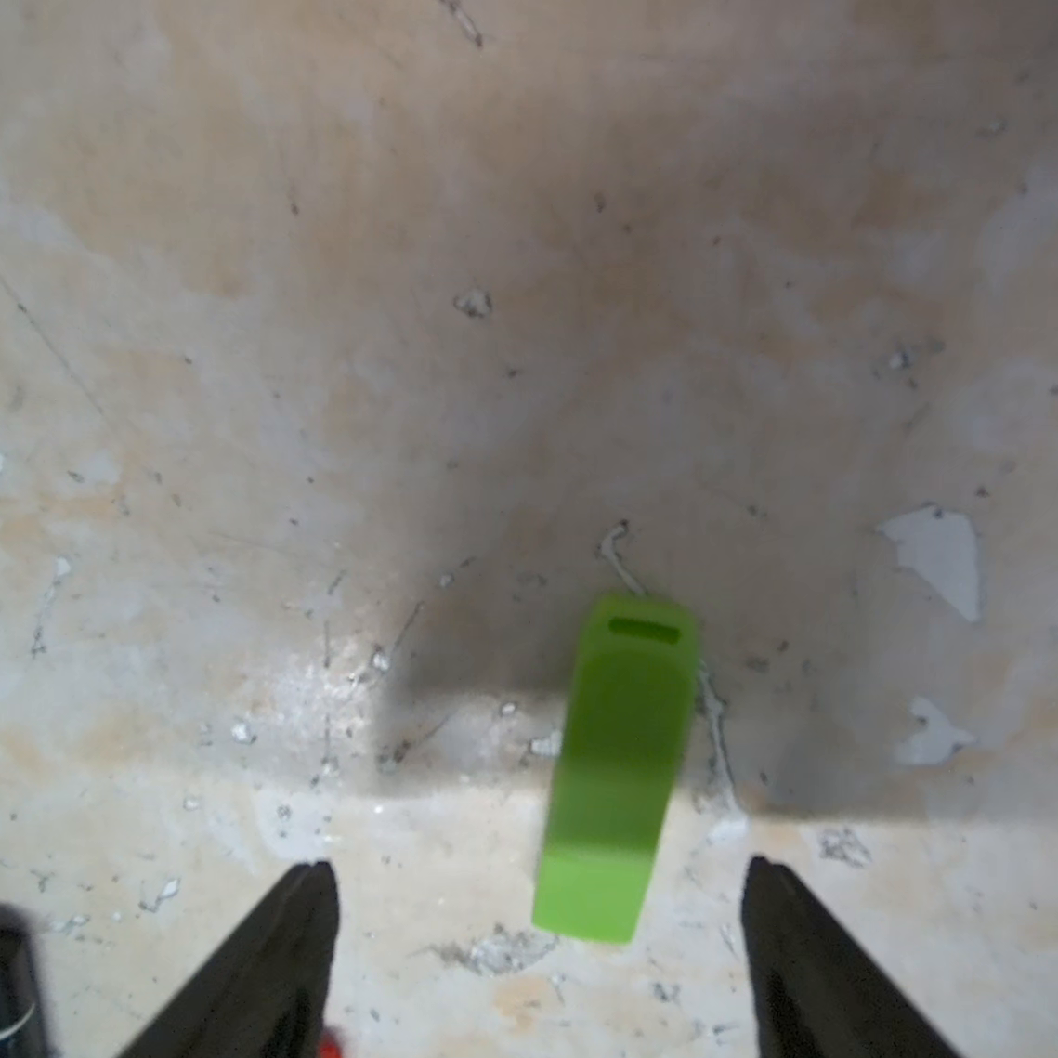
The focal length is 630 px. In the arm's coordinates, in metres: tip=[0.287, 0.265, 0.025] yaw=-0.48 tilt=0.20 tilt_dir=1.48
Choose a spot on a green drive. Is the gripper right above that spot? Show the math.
Green drive: at (618, 762)
Spot straight below the gripper: (520, 826)
Error right in the image: about 0.015 m
Error up in the image: about 0.021 m
Image right, in the arm's axes = (cos(yaw), sin(yaw)) = (cos(-0.48), sin(-0.48)) = (0.887, -0.462)
Image up, in the arm's axes = (-sin(yaw), cos(yaw)) = (0.462, 0.887)
Move = error right * image right + error up * image up = 0.015 * (0.887, -0.462) + 0.021 * (0.462, 0.887) = (0.023, 0.012) m
Target = tip + move = (0.287, 0.265) + (0.023, 0.012) = (0.310, 0.277) m
Distance to move = sqrt(0.023^2 + 0.012^2) = 0.026 m
Lined up (within 0.02 m)? 0.026 >= 0.02, so no
